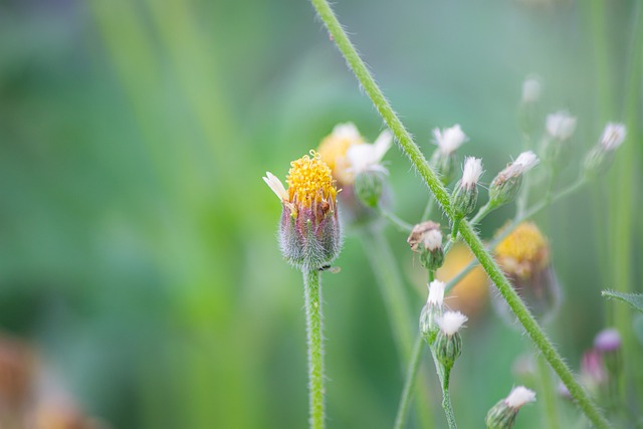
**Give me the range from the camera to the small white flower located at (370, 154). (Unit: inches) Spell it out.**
Seven inches

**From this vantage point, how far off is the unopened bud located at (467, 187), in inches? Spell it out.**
Six inches

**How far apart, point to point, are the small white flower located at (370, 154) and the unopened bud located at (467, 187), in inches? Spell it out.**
One inch

